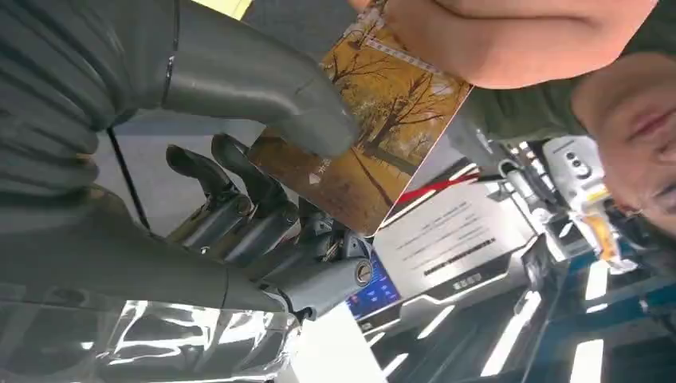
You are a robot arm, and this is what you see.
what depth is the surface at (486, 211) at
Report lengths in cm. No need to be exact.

Maybe 563cm.

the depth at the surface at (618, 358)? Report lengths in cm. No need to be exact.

About 250cm from the camera.

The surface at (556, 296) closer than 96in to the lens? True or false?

false

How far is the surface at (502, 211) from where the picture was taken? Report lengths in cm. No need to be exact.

That's 551cm.

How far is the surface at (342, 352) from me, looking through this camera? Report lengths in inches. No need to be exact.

The camera is 132in from the surface at (342, 352).

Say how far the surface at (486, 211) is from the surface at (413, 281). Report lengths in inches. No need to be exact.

Just about 72in.

